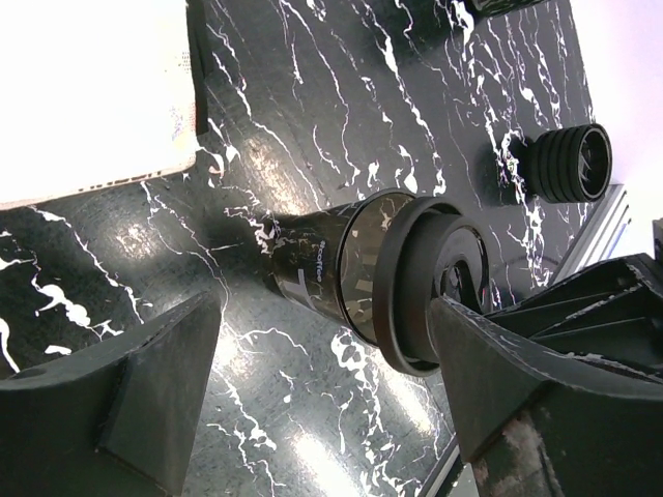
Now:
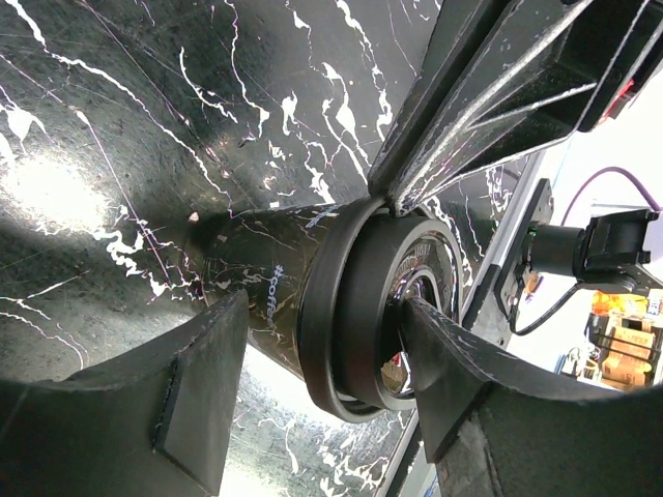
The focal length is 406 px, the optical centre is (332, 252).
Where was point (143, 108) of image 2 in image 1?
[289, 155]
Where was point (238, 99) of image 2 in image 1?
[342, 159]
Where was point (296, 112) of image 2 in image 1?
[377, 173]
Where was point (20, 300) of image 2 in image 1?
[207, 250]
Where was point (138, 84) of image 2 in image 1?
[289, 142]
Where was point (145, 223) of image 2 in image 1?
[277, 222]
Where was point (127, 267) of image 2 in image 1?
[263, 247]
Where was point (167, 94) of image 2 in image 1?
[303, 150]
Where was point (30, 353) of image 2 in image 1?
[204, 284]
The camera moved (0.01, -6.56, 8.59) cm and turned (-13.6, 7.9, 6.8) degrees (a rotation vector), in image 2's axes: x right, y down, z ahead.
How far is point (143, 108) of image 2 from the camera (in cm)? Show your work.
Match in image 1: (289, 155)
Lens distortion: small
Corrected for the turn = (289, 155) rotated by (13.6, -7.9, -6.8) degrees = (205, 51)
Disparity in x = 205 - 143 = 62 px
Pixels from centre = 205 - 332 = -127 px
Depth = (focal length * move right - pixels from centre * move ahead) / disparity = (406 * 0.01 - (-127) * 8.59) / 62 = (4.06 - (-1090.93)) / 62 = 1094.99 / 62 = 17.7 cm
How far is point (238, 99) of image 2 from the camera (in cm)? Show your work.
Match in image 1: (342, 159)
Lens distortion: small
Corrected for the turn = (342, 159) rotated by (13.6, -7.9, -6.8) degrees = (266, 51)
Disparity in y = 51 - 99 = -48 px
Pixels from centre = 51 - 252 = -201 px
Depth = (focal length * move down - pixels from centre * move ahead) / disparity = (406 * (-6.56) - (-201) * 8.59) / (-48) = (-2663.36 - (-1726.59)) / (-48) = -936.77 / (-48) = 19.5 cm
